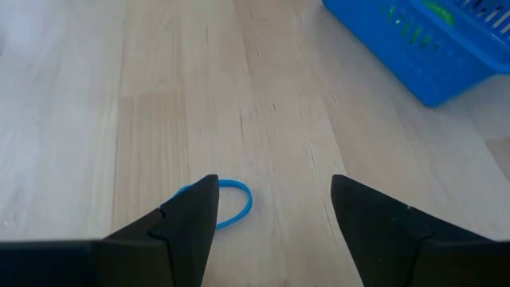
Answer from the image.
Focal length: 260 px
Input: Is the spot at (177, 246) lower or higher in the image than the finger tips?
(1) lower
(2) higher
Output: (1)
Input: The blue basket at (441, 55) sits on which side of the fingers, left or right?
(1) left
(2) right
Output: (2)
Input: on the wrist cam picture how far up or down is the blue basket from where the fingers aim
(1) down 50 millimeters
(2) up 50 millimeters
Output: (2)
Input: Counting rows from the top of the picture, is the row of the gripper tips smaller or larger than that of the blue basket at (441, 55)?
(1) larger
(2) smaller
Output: (1)
